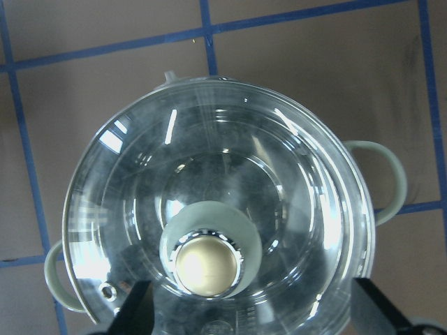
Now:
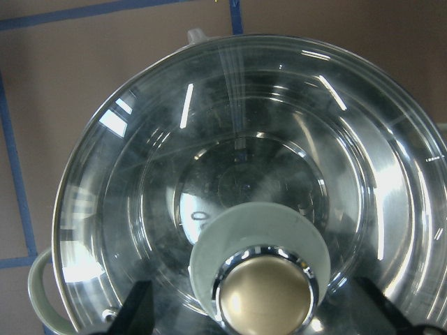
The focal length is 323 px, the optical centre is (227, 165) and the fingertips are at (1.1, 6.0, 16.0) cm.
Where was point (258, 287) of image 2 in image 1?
[203, 257]
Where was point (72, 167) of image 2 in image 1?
[77, 177]
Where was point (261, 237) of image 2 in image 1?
[209, 224]
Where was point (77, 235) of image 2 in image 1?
[81, 235]
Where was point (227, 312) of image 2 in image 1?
[180, 271]
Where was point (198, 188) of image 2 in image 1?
[180, 193]
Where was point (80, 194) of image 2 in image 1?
[83, 201]
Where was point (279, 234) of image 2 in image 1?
[222, 222]
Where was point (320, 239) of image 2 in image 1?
[253, 228]
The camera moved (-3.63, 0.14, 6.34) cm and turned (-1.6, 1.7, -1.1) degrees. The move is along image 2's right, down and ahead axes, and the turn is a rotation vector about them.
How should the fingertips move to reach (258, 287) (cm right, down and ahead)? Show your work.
In image 1: (203, 257)
Lens distortion: small
Corrected for the turn = (203, 257) rotated by (1.6, -1.7, 1.1) degrees = (192, 247)
Parallax in x = 192 - 258 = -66 px
Pixels from centre = 192 - 227 = -35 px
Depth = (focal length * move right - pixels from centre * move ahead) / parallax = (323 * (-3.63) - (-35) * 6.34) / (-66) = (-1172.49 - (-221.9)) / (-66) = -950.59 / (-66) = 14.4 cm
Right of the camera = (x - centre x) * depth / focal length = (258 - 227) * 14.4 / 323 = 1.4 cm
Down from the camera = (y - centre y) * depth / focal length = (287 - 165) * 14.4 / 323 = 5.4 cm
Offset = (right, down, depth) - fingertips = (1.4, 5.4, 14.4) - (1.1, 6.0, 16.0) = (0.3, -0.6, -1.6) cm
Between the fingers? yes
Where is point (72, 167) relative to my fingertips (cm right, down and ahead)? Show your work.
In image 1: (77, 177)
Lens distortion: small
Corrected for the turn = (77, 177) rotated by (1.6, -1.7, 1.1) degrees = (65, 165)
Parallax in x = 65 - 72 = -7 px, too small to triangulate
Estimated depth ~ 18.6 cm
Right of the camera = (x - centre x) * depth / focal length = (72 - 227) * 18.6 / 323 = -8.9 cm
Down from the camera = (y - centre y) * depth / focal length = (167 - 165) * 18.6 / 323 = 0.1 cm
Offset = (right, down, depth) - fingertips = (-8.9, 0.1, 18.6) - (1.1, 6.0, 16.0) = (-10.0, -5.9, 2.6) cm
Between the fingers? no
